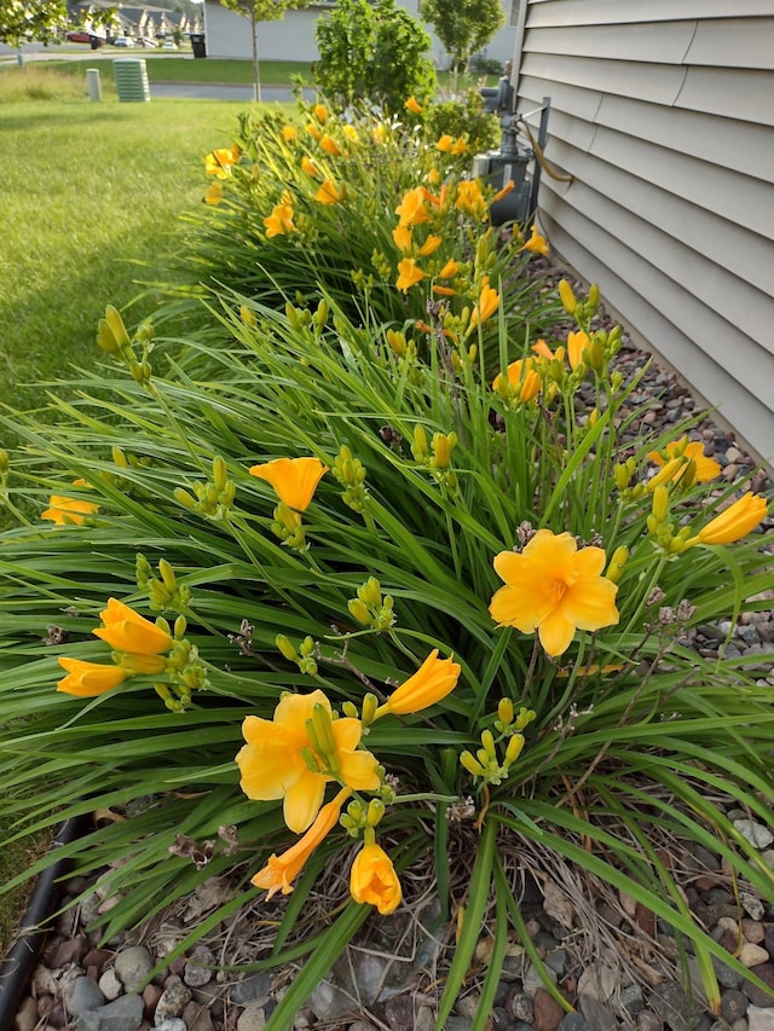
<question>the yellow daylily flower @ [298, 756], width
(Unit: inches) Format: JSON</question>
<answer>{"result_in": 2.8}</answer>
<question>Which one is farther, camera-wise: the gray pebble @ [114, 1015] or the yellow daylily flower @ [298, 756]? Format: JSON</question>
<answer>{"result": "gray pebble"}</answer>
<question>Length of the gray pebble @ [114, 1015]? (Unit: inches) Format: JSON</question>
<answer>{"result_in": 1.7}</answer>
